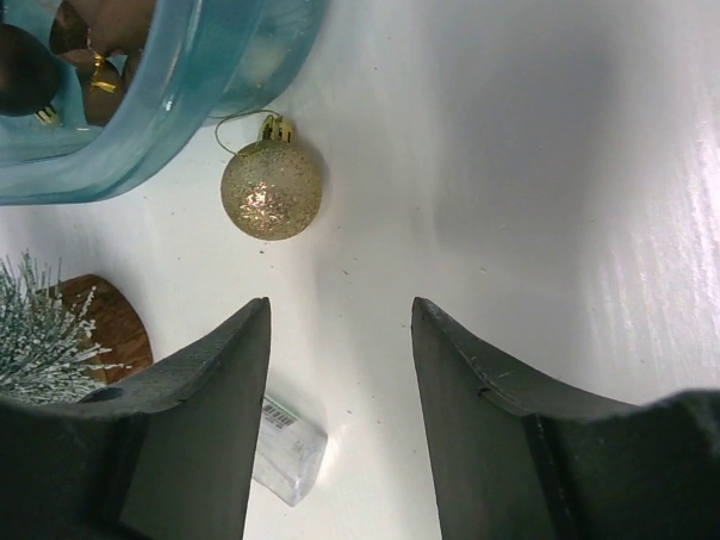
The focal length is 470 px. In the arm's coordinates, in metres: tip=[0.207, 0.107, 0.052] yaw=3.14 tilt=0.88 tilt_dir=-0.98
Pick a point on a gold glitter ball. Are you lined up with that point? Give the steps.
Gold glitter ball: pixel (271, 181)
Where the gripper would land if it went straight down: (392, 286)
Offset right in the image ≈ -0.033 m
Offset up in the image ≈ 0.040 m
Image right, in the arm's axes = (cos(yaw), sin(yaw)) = (cos(3.14), sin(3.14)) = (-1.000, 0.002)
Image up, in the arm's axes = (-sin(yaw), cos(yaw)) = (-0.002, -1.000)
Move = offset right * image right + offset up * image up = -0.033 * (-1.000, 0.002) + 0.040 * (-0.002, -1.000) = (0.033, -0.040) m
New position = tip + move = (0.207, 0.107) + (0.033, -0.040) = (0.240, 0.067) m
Length of the move = sqrt(0.033^2 + (-0.040)^2) = 0.052 m
Lined up (within 0.02 m)? 0.052 >= 0.02, so no
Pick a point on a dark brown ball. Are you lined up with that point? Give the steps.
Dark brown ball: pixel (8, 74)
Where the gripper would land if it went straight down: (392, 286)
Offset right in the image ≈ -0.197 m
Offset up in the image ≈ 0.093 m
Image right, in the arm's axes = (cos(yaw), sin(yaw)) = (cos(3.14), sin(3.14)) = (-1.000, 0.002)
Image up, in the arm's axes = (-sin(yaw), cos(yaw)) = (-0.002, -1.000)
Move = offset right * image right + offset up * image up = -0.197 * (-1.000, 0.002) + 0.093 * (-0.002, -1.000) = (0.197, -0.093) m
New position = tip + move = (0.207, 0.107) + (0.197, -0.093) = (0.404, 0.014) m
Length of the move = sqrt(0.197^2 + (-0.093)^2) = 0.218 m
Lined up (within 0.02 m)? 0.218 >= 0.02, so no
